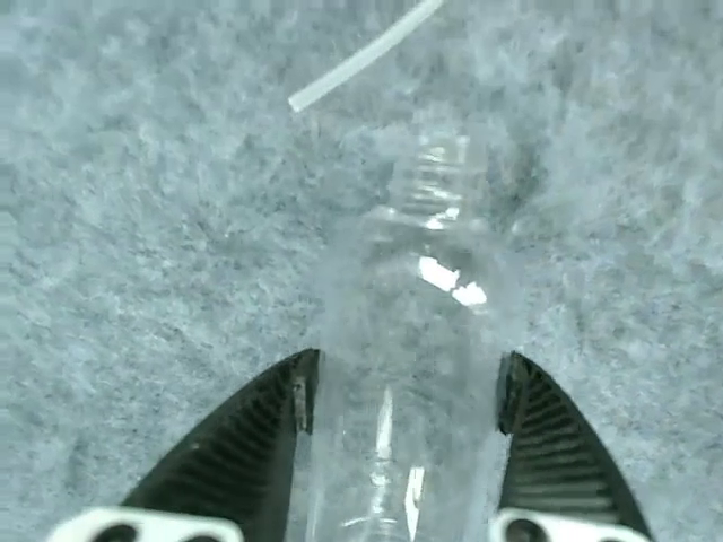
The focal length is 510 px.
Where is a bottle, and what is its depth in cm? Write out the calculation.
Pixel: (420, 315)
Opposite edges: (322, 334), (515, 346)
Size in pixels = sqrt((515 - 322)^2 + (346 - 334)^2) = 193 px
True size ≈ 5.0 cm
Depth = focal length * true size / size in pixels = 510 * 5.0 / 193 = 13.2 cm
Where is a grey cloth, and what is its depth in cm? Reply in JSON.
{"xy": [174, 203], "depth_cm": 12.1}
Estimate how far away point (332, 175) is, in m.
0.120
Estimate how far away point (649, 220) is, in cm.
12.4
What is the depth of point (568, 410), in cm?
10.2
